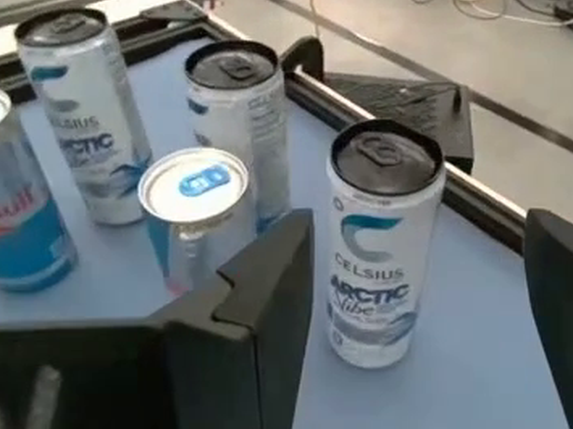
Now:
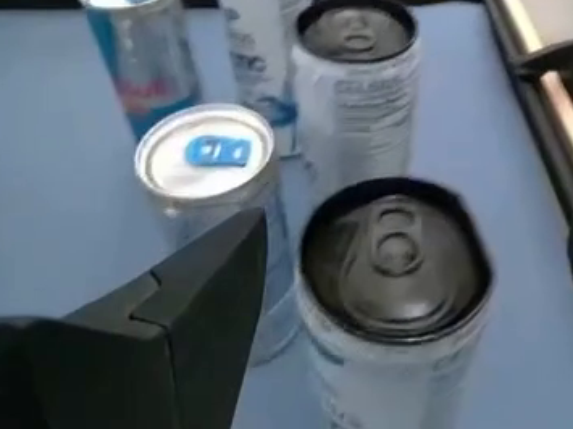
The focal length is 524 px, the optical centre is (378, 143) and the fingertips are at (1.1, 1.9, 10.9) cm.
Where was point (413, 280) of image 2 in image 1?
[404, 165]
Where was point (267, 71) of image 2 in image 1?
[114, 145]
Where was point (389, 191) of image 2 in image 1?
[358, 132]
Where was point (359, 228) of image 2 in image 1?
[355, 153]
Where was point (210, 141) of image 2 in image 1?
[192, 176]
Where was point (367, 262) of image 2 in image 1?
[374, 164]
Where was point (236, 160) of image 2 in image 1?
[220, 180]
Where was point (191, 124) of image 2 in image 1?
[167, 170]
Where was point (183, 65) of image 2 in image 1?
[33, 170]
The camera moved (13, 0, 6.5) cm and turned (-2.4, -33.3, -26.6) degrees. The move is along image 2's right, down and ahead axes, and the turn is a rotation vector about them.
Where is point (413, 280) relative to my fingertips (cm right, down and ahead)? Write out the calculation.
Match in image 1: (404, 165)
Lens distortion: small
Without the rotation = (404, 165) rotated by (2.4, 33.3, 26.6) degrees = (735, 239)
Parallax in x = 735 − 413 = 322 px
Pixels from centre = 735 − 378 = 357 px
Depth = (focal length × move right − pixels from centre × move ahead) ÷ parallax = (524 × 13 − 357 × 6.5) ÷ 322 = (6812 − 2320.5) ÷ 322 = 4491.5 ÷ 322 = 13.9 cm
Right of the camera = (x − centre x) × depth ÷ focal length = (413 − 378) × 13.9 ÷ 524 = 0.9 cm
Down from the camera = (y − centre y) × depth ÷ focal length = (280 − 143) × 13.9 ÷ 524 = 3.6 cm
Offset = (right, down, depth) − fingertips = (0.9, 3.6, 13.9) − (1.1, 1.9, 10.9) = (-0.2, 1.7, 3.0) cm
Between the fingers? no
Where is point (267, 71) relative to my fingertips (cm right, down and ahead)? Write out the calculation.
Match in image 1: (114, 145)
Lens distortion: small
Without the rotation = (114, 145) rotated by (2.4, 33.3, 26.6) degrees = (457, 84)
Parallax in x = 457 − 267 = 190 px
Pixels from centre = 457 − 378 = 79 px
Depth = (focal length × move right − pixels from centre × move ahead) ÷ parallax = (524 × 13 − 79 × 6.5) ÷ 190 = (6812 − 513.5) ÷ 190 = 6298.5 ÷ 190 = 33.1 cm
Right of the camera = (x − centre x) × depth ÷ focal length = (267 − 378) × 33.1 ÷ 524 = -7.0 cm
Down from the camera = (y − centre y) × depth ÷ focal length = (71 − 143) × 33.1 ÷ 524 = -4.5 cm
Offset = (right, down, depth) − fingertips = (-7.0, -4.5, 33.1) − (1.1, 1.9, 10.9) = (-8.1, -6.4, 22.2) cm
Between the fingers? no
